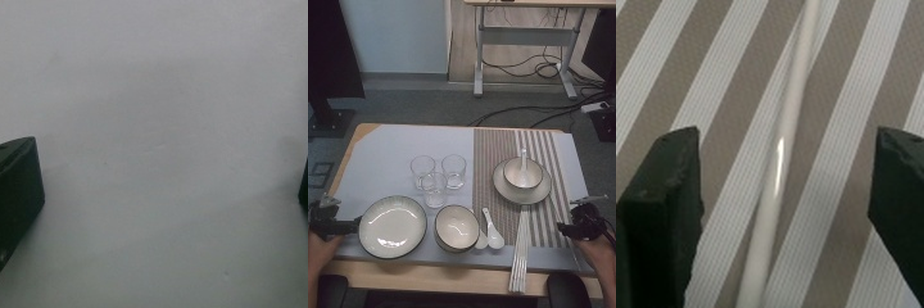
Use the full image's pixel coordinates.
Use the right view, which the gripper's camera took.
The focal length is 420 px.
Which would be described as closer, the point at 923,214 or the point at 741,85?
the point at 923,214

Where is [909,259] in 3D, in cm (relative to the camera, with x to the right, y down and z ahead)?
(2.6, 2.0, 8.2)

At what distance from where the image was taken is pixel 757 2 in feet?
0.466

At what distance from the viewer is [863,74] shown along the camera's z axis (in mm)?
138

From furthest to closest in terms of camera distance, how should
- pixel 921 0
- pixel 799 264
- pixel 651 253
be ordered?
pixel 921 0 > pixel 799 264 > pixel 651 253

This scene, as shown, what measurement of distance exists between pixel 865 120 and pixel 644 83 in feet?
0.237

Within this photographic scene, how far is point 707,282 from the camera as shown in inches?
4.75

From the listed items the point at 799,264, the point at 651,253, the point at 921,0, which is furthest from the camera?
the point at 921,0

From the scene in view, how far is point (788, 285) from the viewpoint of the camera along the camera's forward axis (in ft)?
0.399

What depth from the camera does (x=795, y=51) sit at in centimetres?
13.9

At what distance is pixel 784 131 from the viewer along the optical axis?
0.433 ft

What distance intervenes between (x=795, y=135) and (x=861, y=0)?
0.054 m

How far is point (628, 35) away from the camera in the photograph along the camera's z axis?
137 mm

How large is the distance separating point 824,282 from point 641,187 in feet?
0.231

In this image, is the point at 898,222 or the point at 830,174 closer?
the point at 898,222

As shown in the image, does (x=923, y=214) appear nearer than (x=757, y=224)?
Yes

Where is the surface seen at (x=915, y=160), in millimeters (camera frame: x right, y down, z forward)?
(28, 1, 82)

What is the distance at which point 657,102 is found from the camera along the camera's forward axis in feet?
0.433

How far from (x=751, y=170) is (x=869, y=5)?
0.071 m

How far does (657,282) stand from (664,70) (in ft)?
0.266

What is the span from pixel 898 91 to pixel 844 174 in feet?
0.110

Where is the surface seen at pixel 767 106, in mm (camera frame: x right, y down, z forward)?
(-1, -15, 134)

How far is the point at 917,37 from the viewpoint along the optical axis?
0.143 m
